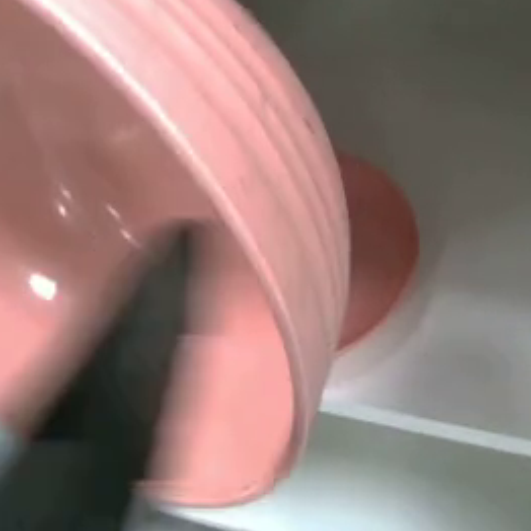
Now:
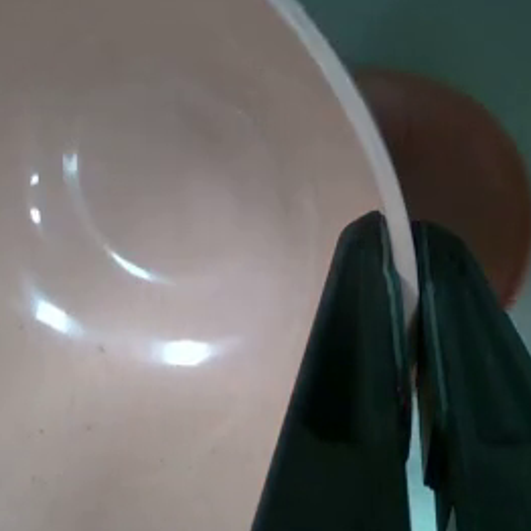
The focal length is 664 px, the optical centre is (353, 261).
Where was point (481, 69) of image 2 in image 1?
[393, 156]
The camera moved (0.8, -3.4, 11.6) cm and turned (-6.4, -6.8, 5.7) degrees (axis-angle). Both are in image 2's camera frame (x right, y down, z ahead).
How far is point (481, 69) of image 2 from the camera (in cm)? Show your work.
Match in image 1: (393, 156)
Lens distortion: small
With the camera's turn undone = (393, 156) rotated by (6.4, 6.8, -5.7) degrees = (460, 69)
Parallax in x = 460 − 481 = -21 px
Pixels from centre = 460 − 353 = 107 px
Depth = (focal length × move right − pixels from centre × move ahead) / parallax = (664 × 0.8 − 107 × 11.6) / (-21) = (531.2 − 1241.2) / (-21) = -710 / (-21) = 33.8 cm
